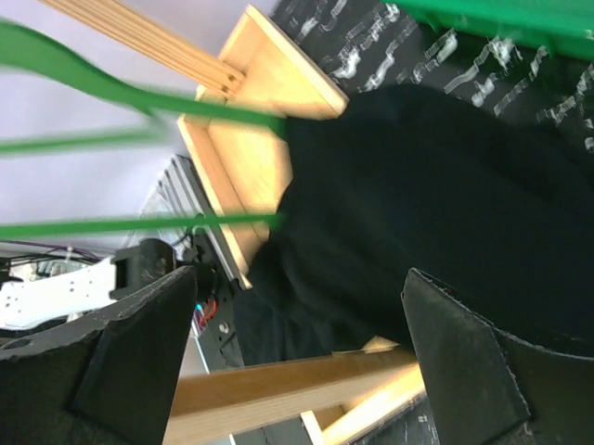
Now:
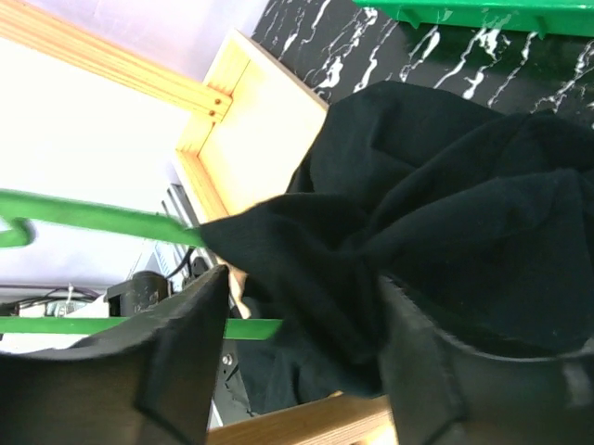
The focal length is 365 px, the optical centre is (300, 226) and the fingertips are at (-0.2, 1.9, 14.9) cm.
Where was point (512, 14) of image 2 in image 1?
[525, 29]
